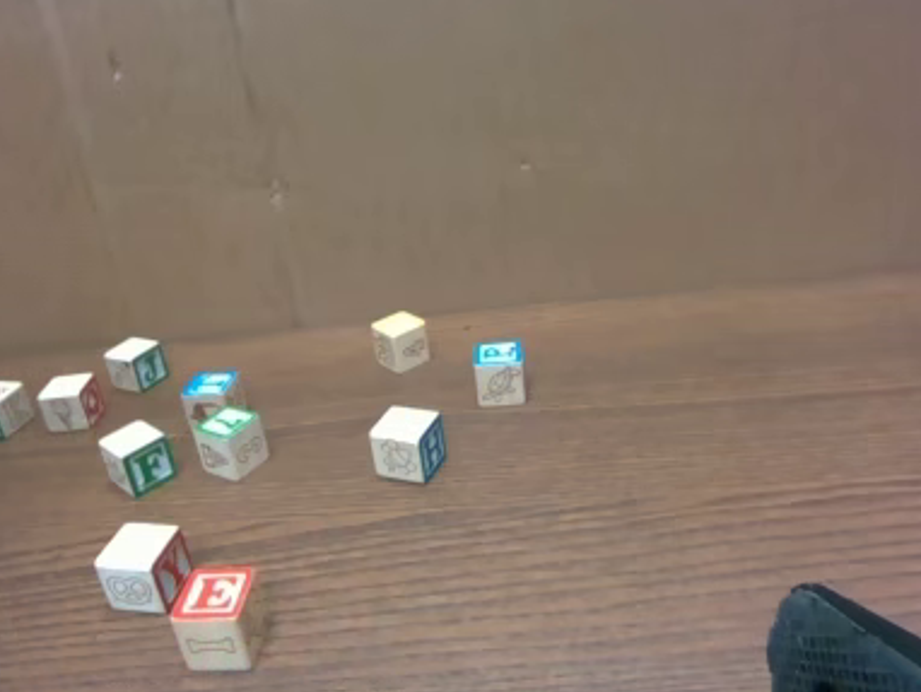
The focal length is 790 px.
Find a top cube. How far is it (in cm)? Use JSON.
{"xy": [401, 350], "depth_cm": 54.7}
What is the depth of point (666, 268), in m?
0.596
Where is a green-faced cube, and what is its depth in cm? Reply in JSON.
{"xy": [133, 447], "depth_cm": 45.6}
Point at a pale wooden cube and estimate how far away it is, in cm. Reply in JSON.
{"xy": [145, 558], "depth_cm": 36.3}
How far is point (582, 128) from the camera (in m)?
0.558
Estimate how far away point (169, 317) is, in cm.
66.1
